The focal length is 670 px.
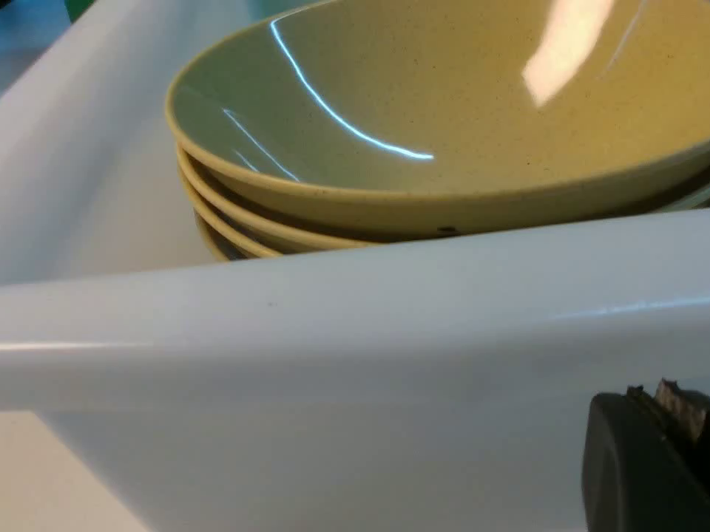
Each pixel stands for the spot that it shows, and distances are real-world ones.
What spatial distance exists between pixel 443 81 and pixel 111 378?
0.264 metres

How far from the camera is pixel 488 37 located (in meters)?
0.329

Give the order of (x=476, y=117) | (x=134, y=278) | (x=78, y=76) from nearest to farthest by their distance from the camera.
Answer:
1. (x=134, y=278)
2. (x=78, y=76)
3. (x=476, y=117)

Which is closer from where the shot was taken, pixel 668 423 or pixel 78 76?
pixel 668 423

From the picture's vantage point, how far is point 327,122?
32.4cm

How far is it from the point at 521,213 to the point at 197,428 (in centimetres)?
9.8

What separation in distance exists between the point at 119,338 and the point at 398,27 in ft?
0.865

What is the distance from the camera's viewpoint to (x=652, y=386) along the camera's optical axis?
10.7 centimetres

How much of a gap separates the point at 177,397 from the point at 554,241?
6.9 cm

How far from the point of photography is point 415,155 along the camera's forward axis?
33.5 cm

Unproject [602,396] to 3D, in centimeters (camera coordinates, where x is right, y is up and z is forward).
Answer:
(4.1, -2.2, 10.9)

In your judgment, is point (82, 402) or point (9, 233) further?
point (9, 233)

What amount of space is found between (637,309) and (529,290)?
16mm

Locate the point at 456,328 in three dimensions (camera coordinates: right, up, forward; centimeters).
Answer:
(1.6, -1.0, 10.2)

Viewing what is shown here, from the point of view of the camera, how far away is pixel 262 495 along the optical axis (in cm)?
17.5

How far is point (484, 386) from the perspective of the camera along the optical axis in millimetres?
105

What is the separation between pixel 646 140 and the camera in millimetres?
264

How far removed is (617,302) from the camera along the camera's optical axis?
101 mm

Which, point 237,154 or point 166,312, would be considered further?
point 237,154

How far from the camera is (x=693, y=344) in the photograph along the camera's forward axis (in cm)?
9.9

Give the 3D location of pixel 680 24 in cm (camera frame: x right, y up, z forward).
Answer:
(13.4, 9.9, 27.0)

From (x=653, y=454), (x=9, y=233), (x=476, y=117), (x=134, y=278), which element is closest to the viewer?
(x=653, y=454)

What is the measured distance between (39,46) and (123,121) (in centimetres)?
60.0
